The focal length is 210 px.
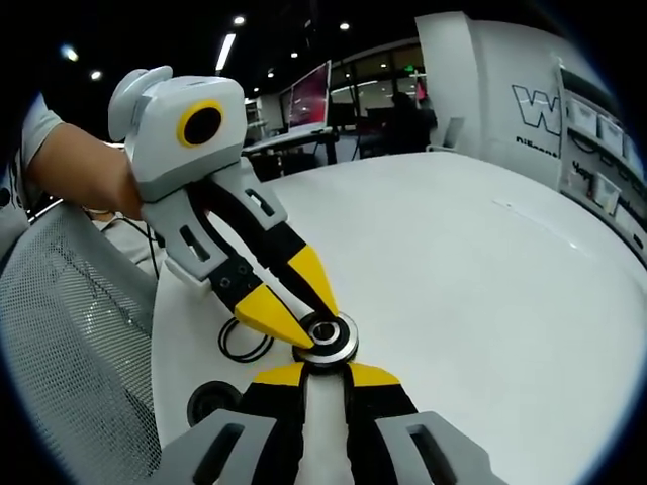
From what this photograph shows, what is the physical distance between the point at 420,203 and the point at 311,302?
264 millimetres

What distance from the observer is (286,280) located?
135mm

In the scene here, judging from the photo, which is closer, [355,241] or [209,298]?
[209,298]

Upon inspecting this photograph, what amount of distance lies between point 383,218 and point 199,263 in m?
0.240

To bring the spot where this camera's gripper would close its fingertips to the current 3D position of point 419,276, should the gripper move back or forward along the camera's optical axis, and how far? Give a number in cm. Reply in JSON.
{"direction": "forward", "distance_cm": 6.0}

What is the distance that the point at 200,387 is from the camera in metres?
0.101

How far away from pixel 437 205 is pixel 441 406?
0.295m

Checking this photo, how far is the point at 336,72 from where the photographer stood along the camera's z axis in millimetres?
2678

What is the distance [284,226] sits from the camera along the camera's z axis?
13.3cm

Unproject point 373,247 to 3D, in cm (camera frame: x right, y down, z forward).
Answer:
(5.2, -1.0, 23.0)

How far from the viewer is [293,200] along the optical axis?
37.0 centimetres

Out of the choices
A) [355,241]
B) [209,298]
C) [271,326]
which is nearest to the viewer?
[271,326]

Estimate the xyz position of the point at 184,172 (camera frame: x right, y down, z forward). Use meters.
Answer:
(-0.070, -0.042, 0.083)

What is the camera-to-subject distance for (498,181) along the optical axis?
426mm

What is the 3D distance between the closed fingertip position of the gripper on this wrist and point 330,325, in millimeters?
19

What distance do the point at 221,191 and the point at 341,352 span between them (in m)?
0.121

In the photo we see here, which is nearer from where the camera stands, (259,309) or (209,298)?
(259,309)

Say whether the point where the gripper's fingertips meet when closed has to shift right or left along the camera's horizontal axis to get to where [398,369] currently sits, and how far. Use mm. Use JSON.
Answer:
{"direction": "right", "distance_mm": 43}

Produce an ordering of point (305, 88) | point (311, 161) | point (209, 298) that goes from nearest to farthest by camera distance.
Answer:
1. point (209, 298)
2. point (305, 88)
3. point (311, 161)

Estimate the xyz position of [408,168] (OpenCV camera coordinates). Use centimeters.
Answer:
(22.0, -23.4, 50.3)

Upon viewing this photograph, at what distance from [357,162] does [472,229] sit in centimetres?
44.1

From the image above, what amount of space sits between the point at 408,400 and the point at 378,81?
367.8 cm

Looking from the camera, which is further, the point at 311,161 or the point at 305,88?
the point at 311,161

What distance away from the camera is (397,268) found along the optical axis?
198mm

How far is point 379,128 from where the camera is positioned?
160.4 cm

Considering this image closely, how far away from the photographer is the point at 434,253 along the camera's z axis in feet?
0.689

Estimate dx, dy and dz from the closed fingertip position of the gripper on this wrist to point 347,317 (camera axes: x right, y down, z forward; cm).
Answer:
(1.0, -2.2, 1.1)
